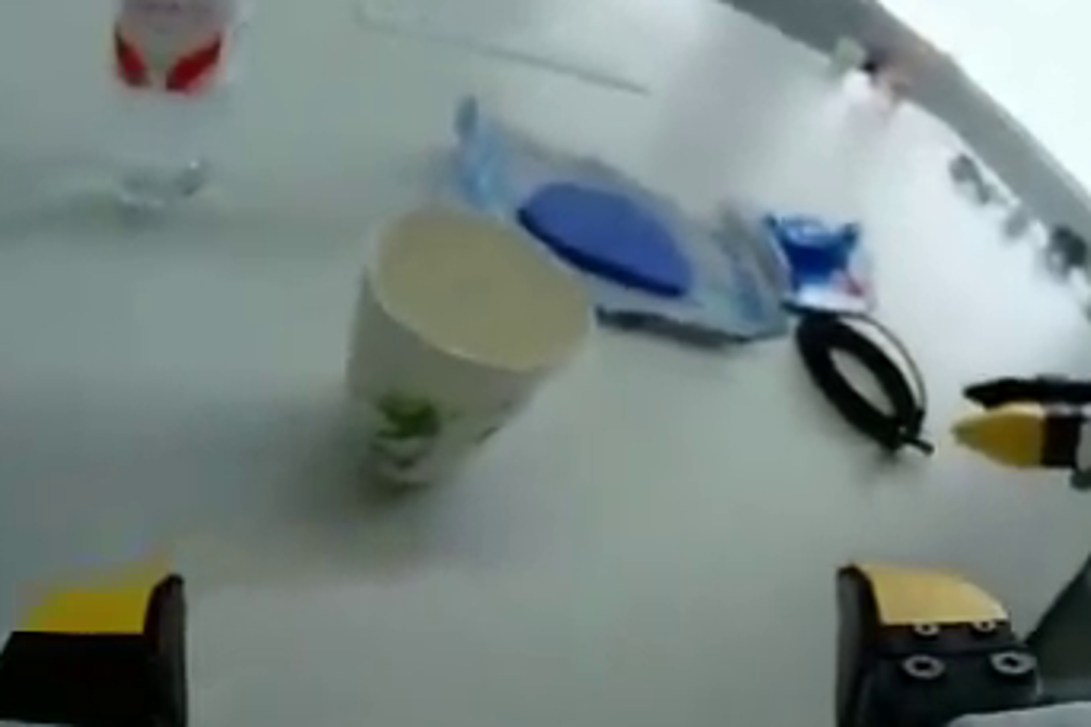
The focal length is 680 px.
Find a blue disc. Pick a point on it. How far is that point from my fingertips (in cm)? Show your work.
Where the fingertips would meet: pixel (476, 554), depth ≈ 12.4 cm
Blue disc: pixel (604, 234), depth ≈ 38.4 cm
Ahead = object depth − fingertip depth = 38.4 − 12.4 = 26.0 cm
Right of the fingertips ≈ 6.8 cm
Down from the fingertips ≈ -8.4 cm
Distance = √(ahead² + right² + down²) = √(26.0² + 6.8² + (-8.4)²) = 28.2 cm
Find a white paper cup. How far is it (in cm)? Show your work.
Pixel: (470, 314)
Edge pixels: (370, 267), (516, 414)
Apparent size = √((516 − 370)² + (414 − 267)²) = 207 px
Physical size ≈ 6.3 cm
Distance from the camera = focal length × physical size ÷ apparent size = 680 × 6.3 ÷ 207 = 20.7 cm
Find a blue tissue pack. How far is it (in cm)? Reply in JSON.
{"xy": [668, 272], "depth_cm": 38.5}
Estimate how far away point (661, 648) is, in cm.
22.2
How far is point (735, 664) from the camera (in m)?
0.226
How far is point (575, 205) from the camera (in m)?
0.393
